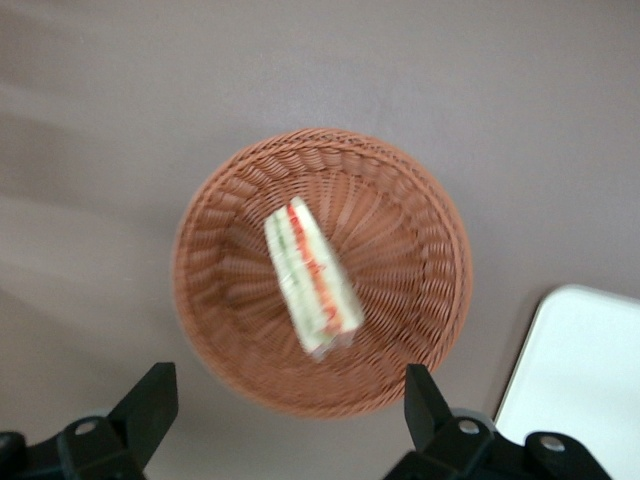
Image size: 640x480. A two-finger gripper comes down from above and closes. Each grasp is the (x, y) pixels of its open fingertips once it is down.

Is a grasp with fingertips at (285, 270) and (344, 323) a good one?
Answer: No

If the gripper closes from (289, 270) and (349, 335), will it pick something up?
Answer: No

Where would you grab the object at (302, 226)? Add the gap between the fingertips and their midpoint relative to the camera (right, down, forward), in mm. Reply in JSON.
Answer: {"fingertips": [[286, 323], [344, 270]], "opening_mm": 70, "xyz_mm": [-6, 45, 337]}

